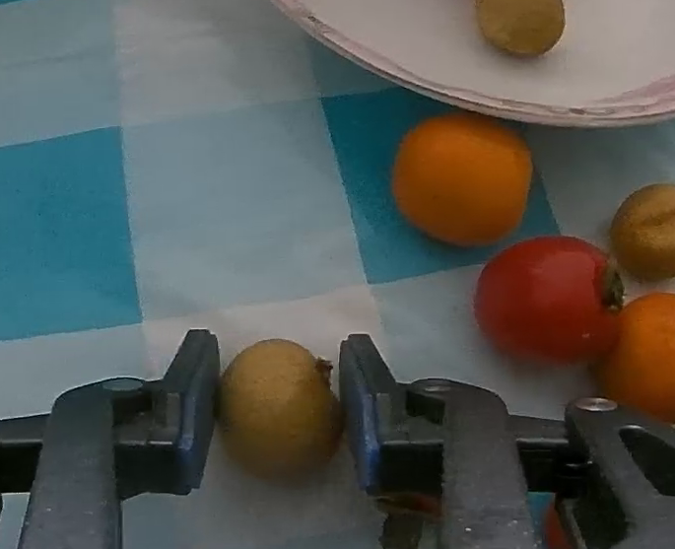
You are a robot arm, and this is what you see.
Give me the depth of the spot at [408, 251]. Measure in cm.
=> 18.4
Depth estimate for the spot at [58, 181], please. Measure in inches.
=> 7.2
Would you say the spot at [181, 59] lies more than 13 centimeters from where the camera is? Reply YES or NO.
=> YES
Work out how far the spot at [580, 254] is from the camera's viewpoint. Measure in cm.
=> 15.4
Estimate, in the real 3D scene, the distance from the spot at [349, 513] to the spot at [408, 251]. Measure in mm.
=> 66
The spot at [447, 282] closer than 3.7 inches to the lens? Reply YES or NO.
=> NO
